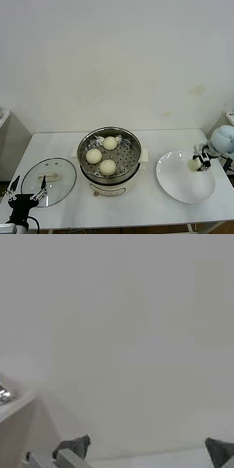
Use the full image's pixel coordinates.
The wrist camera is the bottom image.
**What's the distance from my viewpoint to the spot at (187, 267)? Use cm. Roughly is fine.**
Roughly 66 cm.

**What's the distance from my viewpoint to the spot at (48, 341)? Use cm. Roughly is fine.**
Roughly 73 cm.

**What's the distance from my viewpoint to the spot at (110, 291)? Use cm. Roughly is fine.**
Roughly 69 cm.

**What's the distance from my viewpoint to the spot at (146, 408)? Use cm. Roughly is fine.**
Roughly 70 cm.

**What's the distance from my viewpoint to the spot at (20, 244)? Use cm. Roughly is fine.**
Roughly 72 cm.

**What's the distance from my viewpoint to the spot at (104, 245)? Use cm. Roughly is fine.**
Roughly 69 cm.

